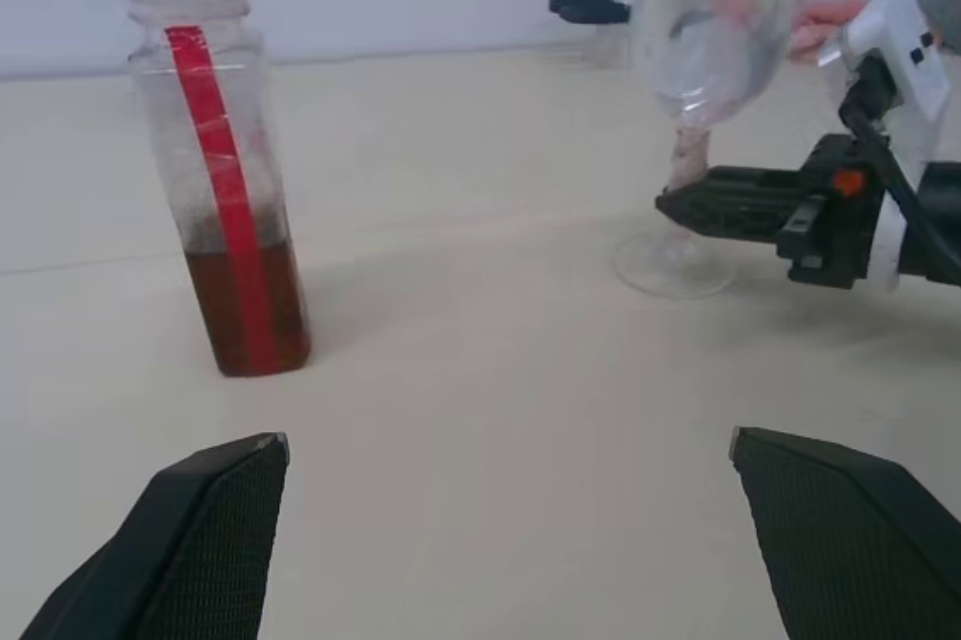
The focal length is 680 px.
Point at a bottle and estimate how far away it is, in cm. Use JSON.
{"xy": [196, 68], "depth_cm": 21.5}
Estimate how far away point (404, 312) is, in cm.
32.7
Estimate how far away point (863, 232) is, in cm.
26.6
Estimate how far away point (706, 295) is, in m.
0.341
